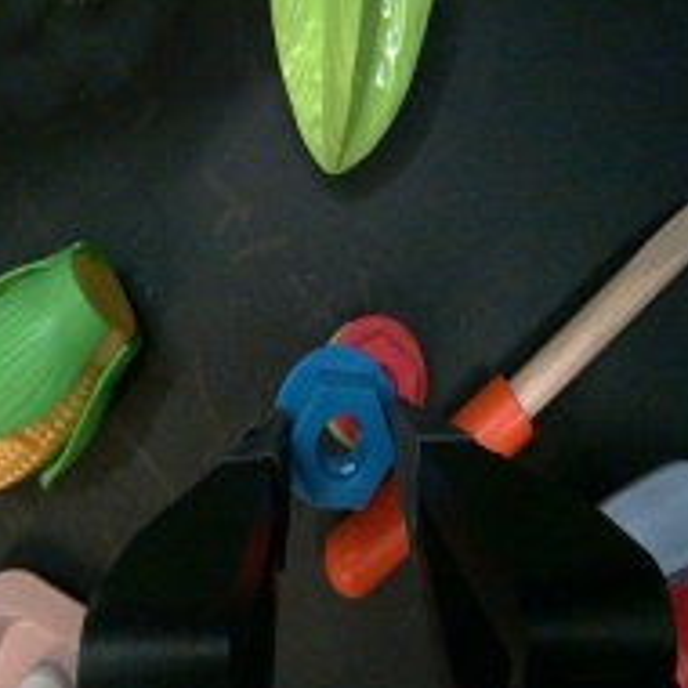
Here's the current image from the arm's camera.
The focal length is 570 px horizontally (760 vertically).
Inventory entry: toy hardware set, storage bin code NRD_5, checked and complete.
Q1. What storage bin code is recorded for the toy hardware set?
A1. The recorded storage bin code is NRD_5.

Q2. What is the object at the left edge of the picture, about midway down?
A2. It is a toy corn cob with a green husk.

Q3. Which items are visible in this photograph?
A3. The photograph shows a toy corn cob, a glossy green pointed object, a blue toy nut, a red rounded object, a tool with a wooden shaft and orange parts, and partly visible pink, red and pale blue objects on a dark surface.

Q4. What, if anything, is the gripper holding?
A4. A blue toy nut

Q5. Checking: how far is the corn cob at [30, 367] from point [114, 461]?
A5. Somewhere around 4.4 cm.

